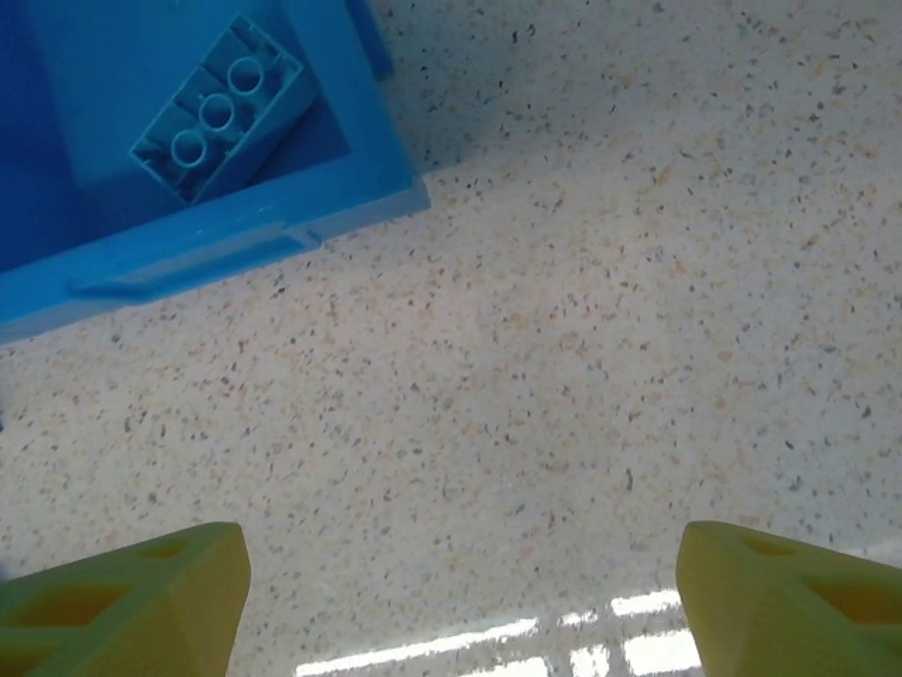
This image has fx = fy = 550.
Left or right of the gripper: the blue tray at pixel 161,243? Reply in plain English.

Left, no doubt.

How far must you still advance to be level with the blue tray at pixel 161,243? Reply in plain English.

The blue tray at pixel 161,243 is 9.1 cm ahead.

up or down in the picture so the gripper points at the blue tray at pixel 161,243
Reply in plain English.

Up, toward the blue tray at pixel 161,243.

